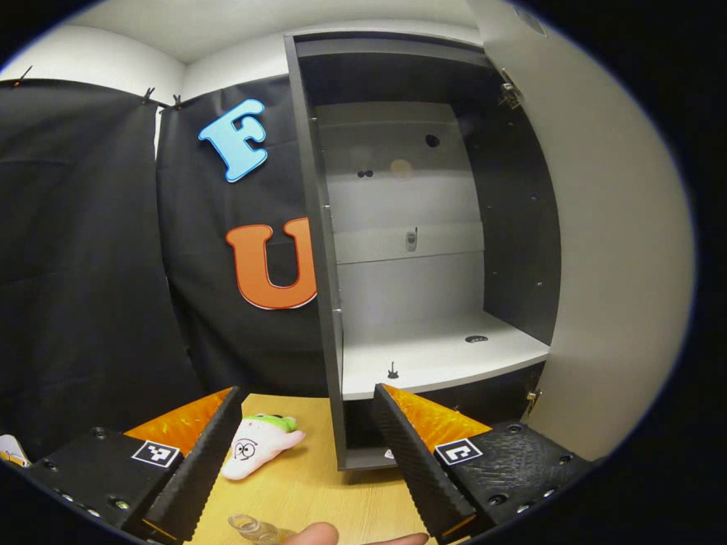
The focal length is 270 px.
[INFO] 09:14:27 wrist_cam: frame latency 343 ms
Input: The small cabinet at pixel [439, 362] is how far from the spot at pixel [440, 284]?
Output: 247 mm.
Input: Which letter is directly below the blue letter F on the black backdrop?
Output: An orange letter U
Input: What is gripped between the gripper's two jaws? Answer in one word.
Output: Nothing
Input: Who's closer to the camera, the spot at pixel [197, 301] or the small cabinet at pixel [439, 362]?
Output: The small cabinet at pixel [439, 362].
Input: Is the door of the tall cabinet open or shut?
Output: The cabinet door is open.
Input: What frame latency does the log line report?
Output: The log line reports a frame latency of 343 ms.
